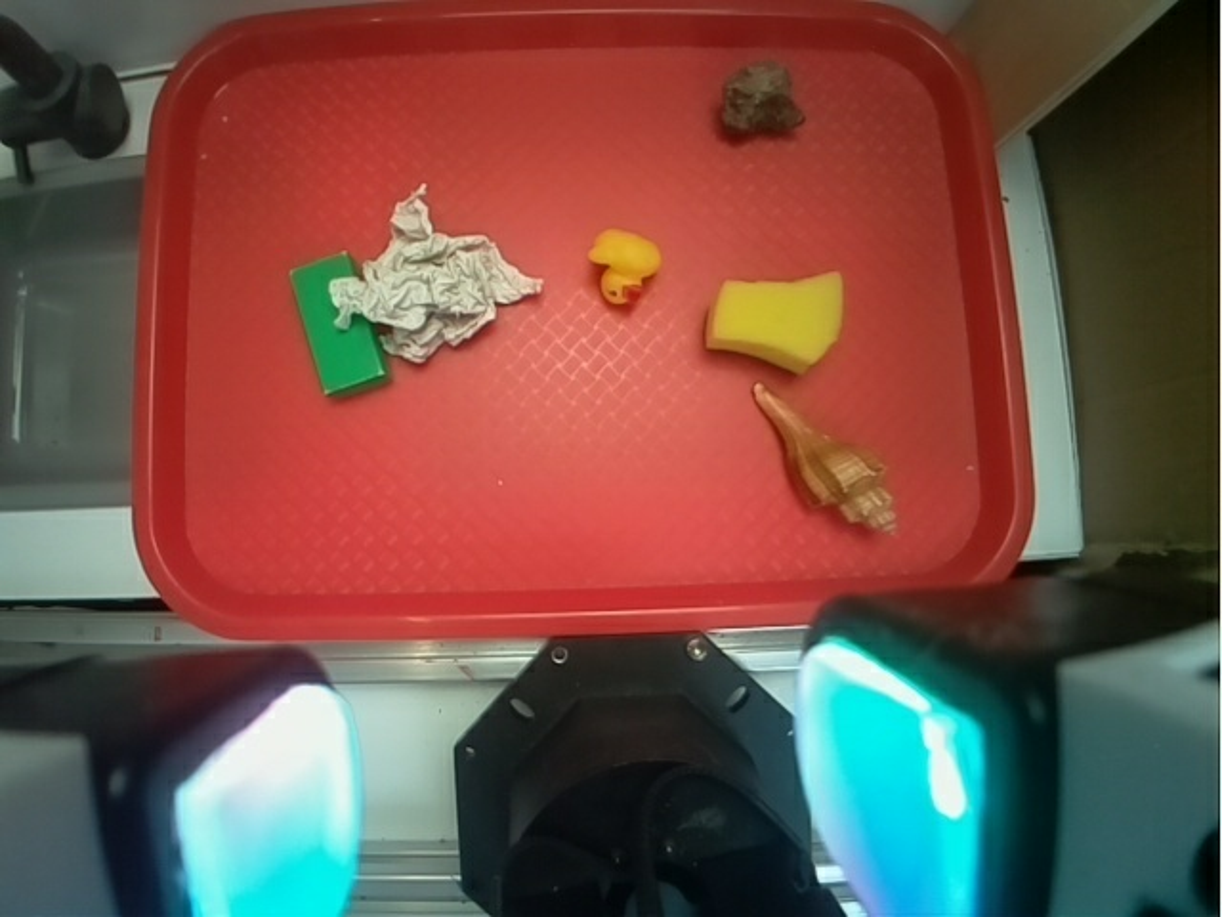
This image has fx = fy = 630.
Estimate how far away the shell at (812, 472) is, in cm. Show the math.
Actual size ≈ 3.0 cm
Opposite edges: (798, 495), (834, 441)
Size in the image = sqrt((834 - 798)^2 + (495 - 441)^2) = 65 px
Depth = focal length * actual size / size in the image = 630 * 3.0 / 65 = 29.1 cm
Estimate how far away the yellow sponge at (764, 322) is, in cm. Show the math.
Actual size ≈ 6.4 cm
Opposite edges: (707, 322), (841, 322)
Size in the image = 841 - 707 = 134 px
Depth = focal length * actual size / size in the image = 630 * 6.4 / 134 = 30.1 cm
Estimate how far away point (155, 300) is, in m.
0.289
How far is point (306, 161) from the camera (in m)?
0.311
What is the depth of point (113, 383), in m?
0.315
